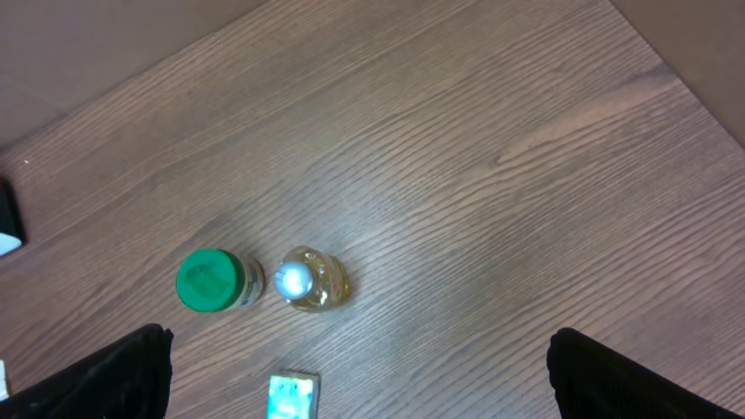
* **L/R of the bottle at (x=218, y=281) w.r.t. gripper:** Left
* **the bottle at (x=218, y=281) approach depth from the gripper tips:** 25 cm
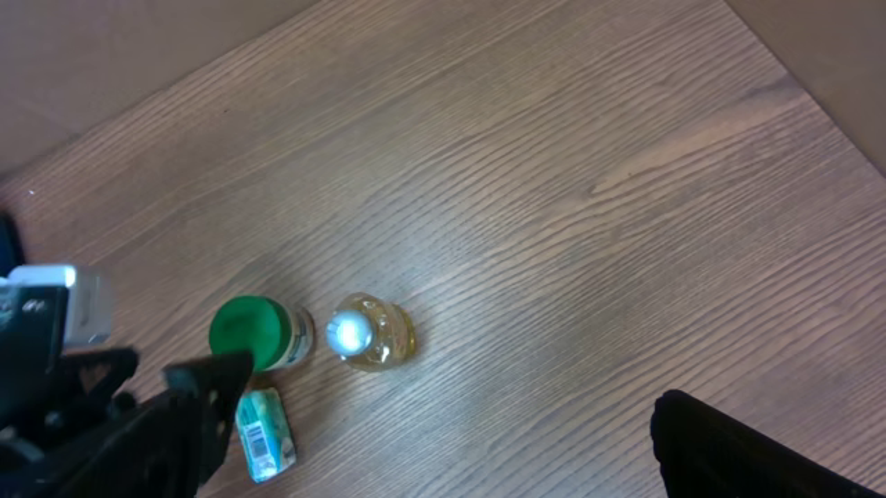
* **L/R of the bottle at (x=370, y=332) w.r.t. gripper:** Left
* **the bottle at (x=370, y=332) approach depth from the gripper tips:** 24 cm
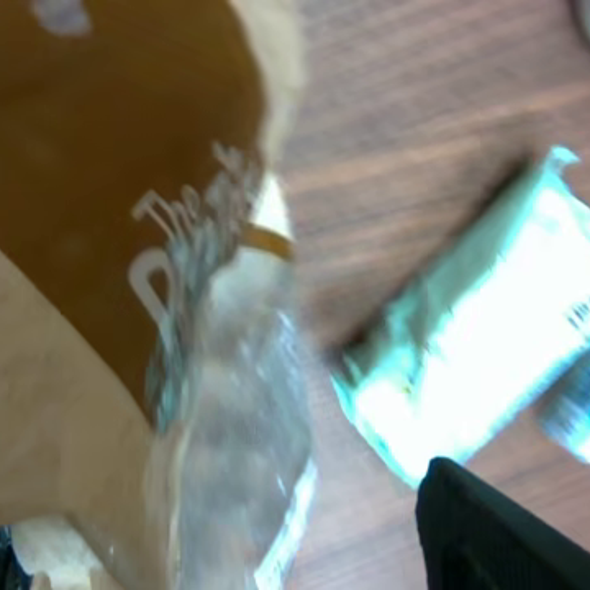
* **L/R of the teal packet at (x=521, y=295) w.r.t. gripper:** Right
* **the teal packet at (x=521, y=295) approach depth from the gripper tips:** 10 cm
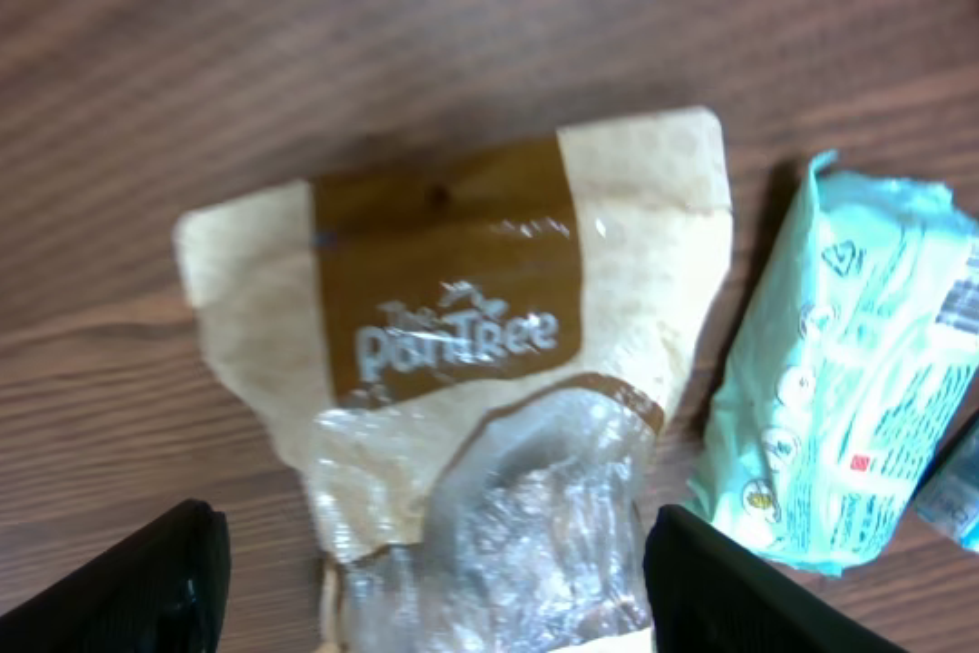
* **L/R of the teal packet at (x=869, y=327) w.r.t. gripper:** Right
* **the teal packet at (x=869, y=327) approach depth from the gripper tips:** 7 cm
